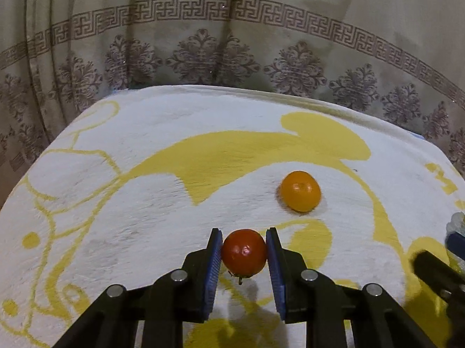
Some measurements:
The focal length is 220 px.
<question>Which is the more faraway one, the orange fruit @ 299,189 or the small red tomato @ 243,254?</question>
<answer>The orange fruit sits farther back.</answer>
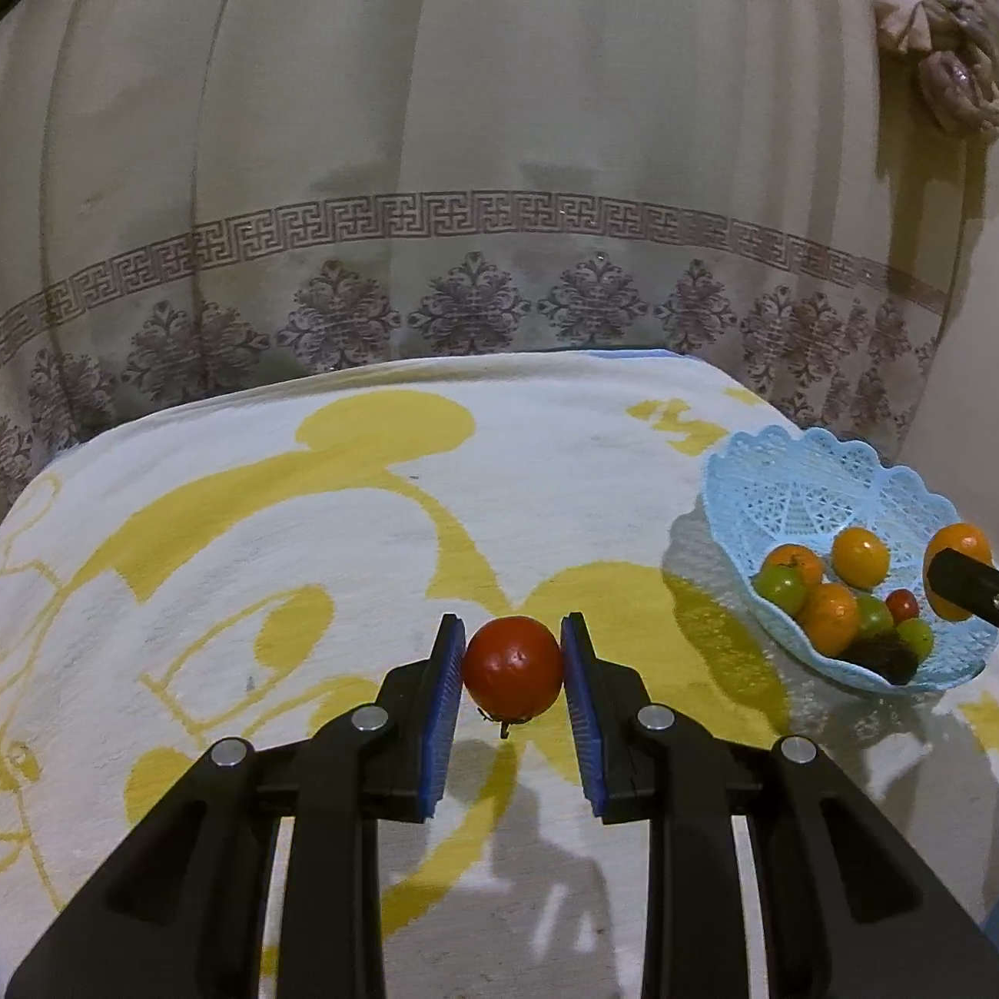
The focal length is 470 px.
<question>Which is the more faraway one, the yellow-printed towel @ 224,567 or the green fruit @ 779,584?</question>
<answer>The yellow-printed towel sits farther back.</answer>
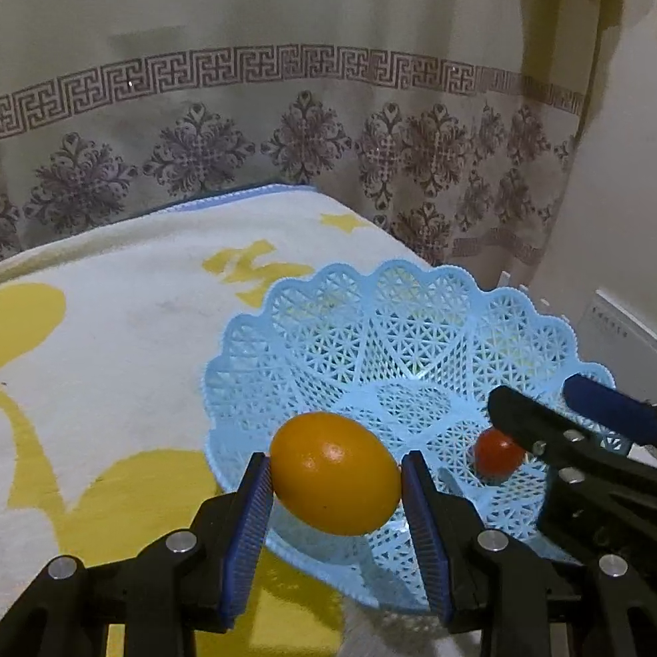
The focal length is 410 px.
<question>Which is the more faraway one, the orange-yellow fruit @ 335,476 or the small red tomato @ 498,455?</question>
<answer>The small red tomato sits farther back.</answer>
